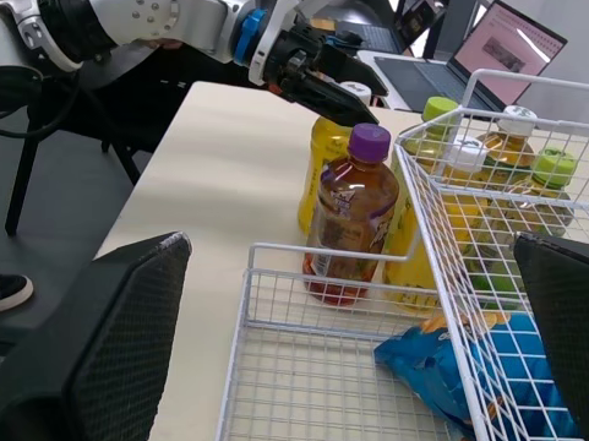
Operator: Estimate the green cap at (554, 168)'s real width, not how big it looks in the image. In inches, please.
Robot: Something like 1.1 inches.
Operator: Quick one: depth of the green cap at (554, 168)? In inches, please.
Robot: Close to 13.5 inches.
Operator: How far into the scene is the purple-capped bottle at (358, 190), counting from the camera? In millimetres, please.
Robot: I'd estimate 345 millimetres.
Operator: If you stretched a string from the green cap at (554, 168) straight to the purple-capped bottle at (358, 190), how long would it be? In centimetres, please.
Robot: Around 14.2 centimetres.
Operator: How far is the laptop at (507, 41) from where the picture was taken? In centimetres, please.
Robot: Looks like 116.1 centimetres.
